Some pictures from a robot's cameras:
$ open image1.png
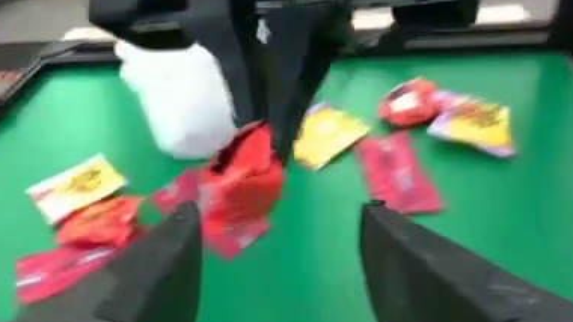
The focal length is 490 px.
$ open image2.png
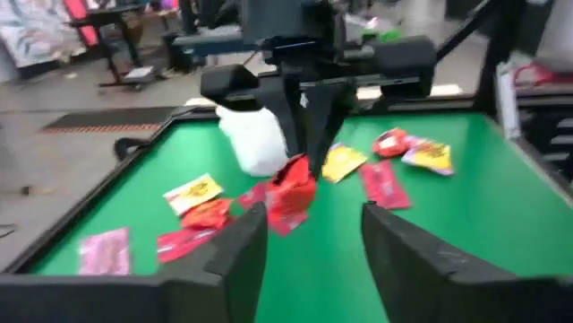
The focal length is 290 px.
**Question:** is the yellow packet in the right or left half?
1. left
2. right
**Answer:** 1

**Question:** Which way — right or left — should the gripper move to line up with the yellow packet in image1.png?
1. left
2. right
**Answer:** 1

